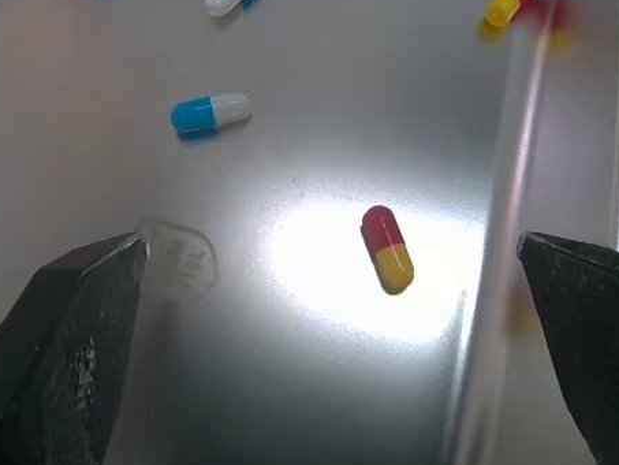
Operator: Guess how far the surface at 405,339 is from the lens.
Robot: roughly 12.1 centimetres
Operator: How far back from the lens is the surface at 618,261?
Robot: roughly 8.0 centimetres
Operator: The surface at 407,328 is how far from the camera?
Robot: roughly 12.2 centimetres
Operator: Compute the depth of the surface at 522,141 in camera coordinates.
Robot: roughly 13.9 centimetres
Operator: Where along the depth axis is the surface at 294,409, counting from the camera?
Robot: roughly 11.9 centimetres
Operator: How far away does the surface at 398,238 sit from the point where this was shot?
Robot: roughly 12.2 centimetres
